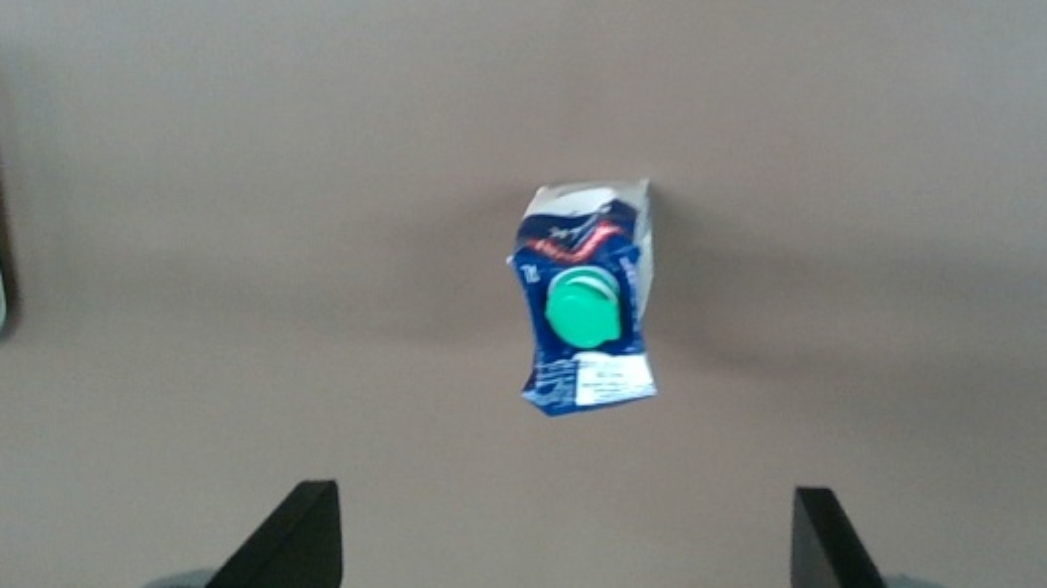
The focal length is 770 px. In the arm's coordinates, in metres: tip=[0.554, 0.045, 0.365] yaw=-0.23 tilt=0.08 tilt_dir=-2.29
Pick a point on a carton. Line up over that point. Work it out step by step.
Carton: pixel (585, 300)
Going straight down, the gripper lands at: (611, 287)
Offset right in the picture ≈ -0.011 m
Offset up in the picture ≈ -0.006 m
Picture right, in the arm's axes = (cos(yaw), sin(yaw)) = (cos(-0.23), sin(-0.23)) = (0.974, -0.228)
Picture up, in the arm's axes = (-sin(yaw), cos(yaw)) = (0.228, 0.974)
Move = offset right * picture right + offset up * picture up = -0.011 * (0.974, -0.228) + (-0.006) * (0.228, 0.974) = (-0.012, -0.003) m
Goal = tip + move = (0.554, 0.045) + (-0.012, -0.003) = (0.542, 0.042) m
Distance to move = sqrt((-0.012)^2 + (-0.003)^2) = 0.012 m
Already lined up (within 0.02 m)? 0.012 < 0.02, so yes
